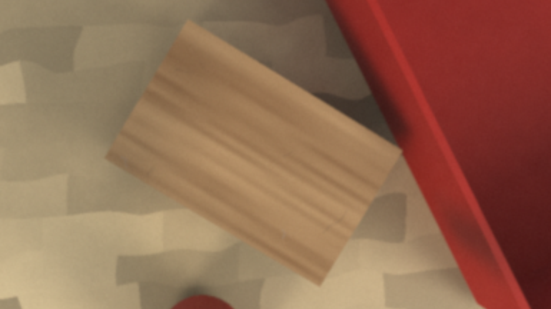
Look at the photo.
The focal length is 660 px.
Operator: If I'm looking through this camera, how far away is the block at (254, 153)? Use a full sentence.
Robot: Measured from the camera, the block at (254, 153) is 0.17 m away.
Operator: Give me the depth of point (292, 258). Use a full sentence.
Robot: By my estimate, point (292, 258) is 0.17 m from the camera.
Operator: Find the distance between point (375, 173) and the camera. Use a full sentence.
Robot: The distance between the camera and point (375, 173) comes out to 0.17 m.
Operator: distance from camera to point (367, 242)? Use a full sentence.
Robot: The image puts point (367, 242) at a depth of 0.20 m.
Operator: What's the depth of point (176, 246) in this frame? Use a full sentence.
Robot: The camera is separated from point (176, 246) by 0.19 m.
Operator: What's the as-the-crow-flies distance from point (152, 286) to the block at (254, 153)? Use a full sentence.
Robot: Measured point to point, point (152, 286) and the block at (254, 153) are 0.05 m apart.
